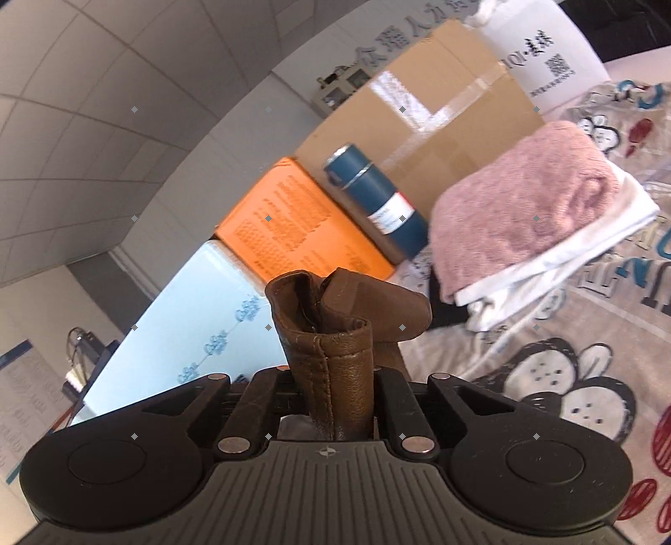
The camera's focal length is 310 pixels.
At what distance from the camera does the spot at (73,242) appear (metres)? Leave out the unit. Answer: 2.69
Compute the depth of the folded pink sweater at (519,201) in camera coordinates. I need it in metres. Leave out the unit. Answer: 0.24
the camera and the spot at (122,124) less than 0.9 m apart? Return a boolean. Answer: false
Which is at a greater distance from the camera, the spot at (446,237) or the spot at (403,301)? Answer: spot at (446,237)
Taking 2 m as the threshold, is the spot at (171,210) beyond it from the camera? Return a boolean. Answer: true
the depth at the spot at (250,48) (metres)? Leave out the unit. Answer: 2.62
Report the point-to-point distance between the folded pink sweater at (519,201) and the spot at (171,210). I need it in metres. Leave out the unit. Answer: 4.39
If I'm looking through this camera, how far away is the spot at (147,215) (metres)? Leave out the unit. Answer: 3.87
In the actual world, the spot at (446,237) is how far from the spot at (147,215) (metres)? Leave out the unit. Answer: 4.51
